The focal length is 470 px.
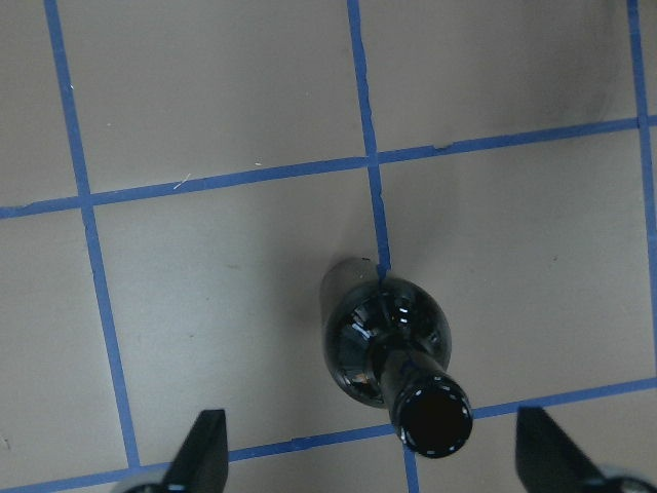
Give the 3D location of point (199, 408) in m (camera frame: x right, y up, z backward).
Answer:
(-0.116, -0.142, -0.413)

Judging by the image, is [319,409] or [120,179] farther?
[319,409]

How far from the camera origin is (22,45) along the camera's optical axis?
378 millimetres

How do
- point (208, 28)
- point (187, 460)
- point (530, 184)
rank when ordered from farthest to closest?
point (530, 184), point (208, 28), point (187, 460)

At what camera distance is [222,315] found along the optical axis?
40.7 centimetres

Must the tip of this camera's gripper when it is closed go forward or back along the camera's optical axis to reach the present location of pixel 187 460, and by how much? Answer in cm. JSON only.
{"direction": "back", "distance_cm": 4.5}

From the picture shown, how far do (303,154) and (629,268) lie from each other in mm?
310

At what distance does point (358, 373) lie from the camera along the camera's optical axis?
0.244m

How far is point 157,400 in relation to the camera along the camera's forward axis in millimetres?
410

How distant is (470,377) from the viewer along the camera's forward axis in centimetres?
42.7

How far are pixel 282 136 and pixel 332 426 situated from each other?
25.7 cm

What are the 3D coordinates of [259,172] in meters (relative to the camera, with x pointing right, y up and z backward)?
(-0.062, 0.062, -0.399)

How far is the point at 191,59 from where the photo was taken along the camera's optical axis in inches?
15.26

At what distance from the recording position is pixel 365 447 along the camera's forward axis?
0.427 metres

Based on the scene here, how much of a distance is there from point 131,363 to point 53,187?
0.524 feet

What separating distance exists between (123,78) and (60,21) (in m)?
0.066

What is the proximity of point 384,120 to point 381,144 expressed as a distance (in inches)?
0.78

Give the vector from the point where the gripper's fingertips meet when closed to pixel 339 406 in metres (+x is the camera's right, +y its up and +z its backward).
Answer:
(-0.006, -0.084, -0.261)

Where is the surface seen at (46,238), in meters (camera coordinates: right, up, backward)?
(-0.237, 0.006, -0.392)

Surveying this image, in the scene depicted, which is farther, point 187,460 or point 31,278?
point 31,278

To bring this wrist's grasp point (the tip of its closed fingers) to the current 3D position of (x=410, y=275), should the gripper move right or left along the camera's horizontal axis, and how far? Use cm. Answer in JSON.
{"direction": "right", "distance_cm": 5.6}

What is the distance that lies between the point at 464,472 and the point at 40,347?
15.32 inches

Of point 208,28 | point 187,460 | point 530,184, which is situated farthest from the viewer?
point 530,184

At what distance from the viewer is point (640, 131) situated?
418 mm

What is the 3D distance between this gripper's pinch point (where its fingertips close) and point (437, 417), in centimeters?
2.6

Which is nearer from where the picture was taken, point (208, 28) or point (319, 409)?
point (208, 28)

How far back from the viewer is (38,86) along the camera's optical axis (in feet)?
1.252
